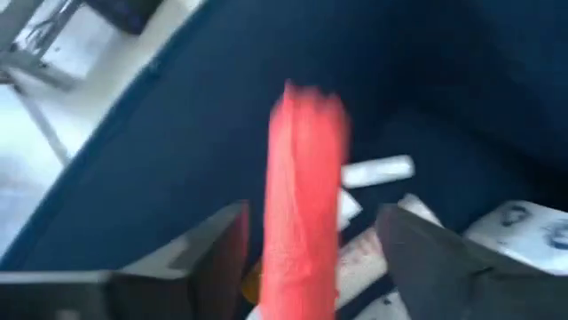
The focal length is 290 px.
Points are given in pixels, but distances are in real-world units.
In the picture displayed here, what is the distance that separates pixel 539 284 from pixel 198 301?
0.061 m

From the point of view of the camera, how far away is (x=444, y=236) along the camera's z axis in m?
0.075

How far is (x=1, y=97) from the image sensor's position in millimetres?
1984

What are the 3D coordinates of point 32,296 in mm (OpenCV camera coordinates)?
(-31, 16, 35)

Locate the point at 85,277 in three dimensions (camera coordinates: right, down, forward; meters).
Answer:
(-0.024, 0.014, 0.035)

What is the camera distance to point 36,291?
34 mm

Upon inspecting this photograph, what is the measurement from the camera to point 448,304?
6.6 cm

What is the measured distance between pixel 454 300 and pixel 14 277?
78mm

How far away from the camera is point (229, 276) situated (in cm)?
8.1

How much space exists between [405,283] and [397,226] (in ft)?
0.054

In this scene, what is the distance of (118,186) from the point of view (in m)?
0.147

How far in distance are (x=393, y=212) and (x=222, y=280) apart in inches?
2.22

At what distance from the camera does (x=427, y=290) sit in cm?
7.4

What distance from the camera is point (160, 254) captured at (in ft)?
0.214

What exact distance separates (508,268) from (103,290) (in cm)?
7.4

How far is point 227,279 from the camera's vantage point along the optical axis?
0.261 feet

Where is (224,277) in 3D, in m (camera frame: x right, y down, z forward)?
(-0.017, 0.031, 0.077)
